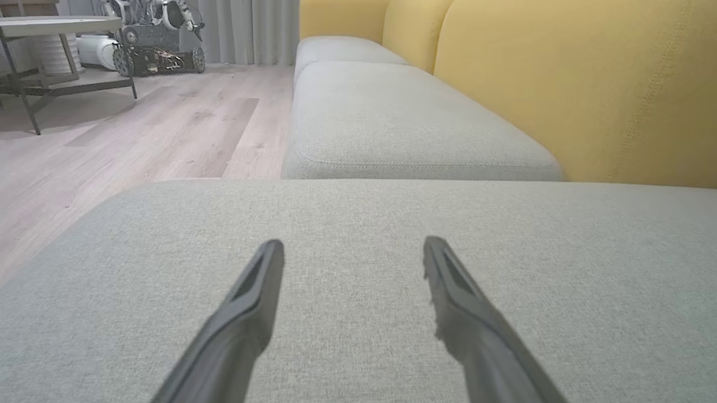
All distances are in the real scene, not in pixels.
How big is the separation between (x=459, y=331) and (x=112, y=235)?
38.6 centimetres

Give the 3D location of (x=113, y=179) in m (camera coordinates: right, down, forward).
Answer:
(-0.879, -0.080, 1.243)

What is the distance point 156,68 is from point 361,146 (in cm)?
288.4

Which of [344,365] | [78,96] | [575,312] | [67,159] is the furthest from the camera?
[78,96]

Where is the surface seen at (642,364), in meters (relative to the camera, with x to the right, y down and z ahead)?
(0.199, 0.114, 0.239)

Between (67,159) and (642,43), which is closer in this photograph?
(642,43)

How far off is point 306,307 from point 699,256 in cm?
39.8

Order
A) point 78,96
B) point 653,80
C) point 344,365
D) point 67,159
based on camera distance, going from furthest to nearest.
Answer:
point 78,96, point 67,159, point 653,80, point 344,365

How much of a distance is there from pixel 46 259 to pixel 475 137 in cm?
70.1

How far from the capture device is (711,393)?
8.78 inches

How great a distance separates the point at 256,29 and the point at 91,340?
374.5 centimetres

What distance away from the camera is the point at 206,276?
0.294 m

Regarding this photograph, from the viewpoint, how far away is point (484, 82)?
3.740 feet

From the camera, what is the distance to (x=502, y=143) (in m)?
0.724

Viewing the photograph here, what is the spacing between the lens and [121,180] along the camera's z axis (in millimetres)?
1234

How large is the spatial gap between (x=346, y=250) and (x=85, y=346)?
21.0 centimetres

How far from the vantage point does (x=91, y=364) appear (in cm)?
21.9

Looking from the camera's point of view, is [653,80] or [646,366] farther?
[653,80]

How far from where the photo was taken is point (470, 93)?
1240 millimetres

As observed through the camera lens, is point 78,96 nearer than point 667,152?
No

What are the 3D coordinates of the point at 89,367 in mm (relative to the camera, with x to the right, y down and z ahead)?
(-175, 108, 216)

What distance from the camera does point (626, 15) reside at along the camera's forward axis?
0.644 metres

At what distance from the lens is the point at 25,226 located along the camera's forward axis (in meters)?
0.961
